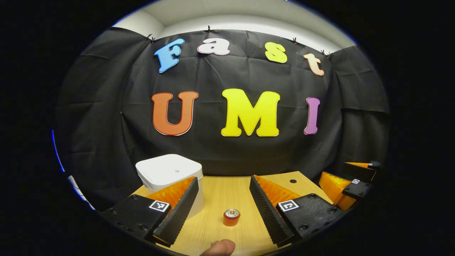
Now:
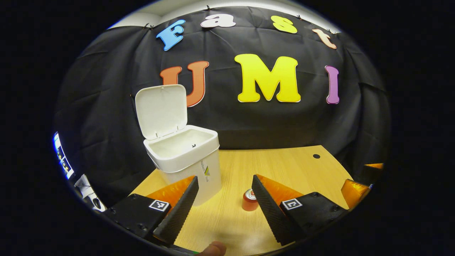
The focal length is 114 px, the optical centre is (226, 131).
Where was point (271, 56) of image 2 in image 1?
[256, 91]
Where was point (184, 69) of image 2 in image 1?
[174, 97]
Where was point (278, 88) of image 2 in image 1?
[258, 123]
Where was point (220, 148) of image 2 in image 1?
[203, 174]
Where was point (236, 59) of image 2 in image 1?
[223, 93]
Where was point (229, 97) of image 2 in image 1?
[213, 131]
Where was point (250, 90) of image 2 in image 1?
[232, 125]
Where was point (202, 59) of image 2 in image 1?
[193, 90]
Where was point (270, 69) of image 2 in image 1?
[253, 105]
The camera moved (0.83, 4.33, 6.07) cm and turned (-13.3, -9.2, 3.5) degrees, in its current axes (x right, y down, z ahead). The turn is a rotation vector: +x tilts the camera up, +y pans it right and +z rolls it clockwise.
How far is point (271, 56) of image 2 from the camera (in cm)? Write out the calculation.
In image 1: (256, 91)
Lens distortion: too large to triangulate
Depth by eye ~ 43.5 cm
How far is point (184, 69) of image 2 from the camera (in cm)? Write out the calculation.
In image 1: (174, 97)
Lens distortion: too large to triangulate
Depth by eye ~ 52.6 cm
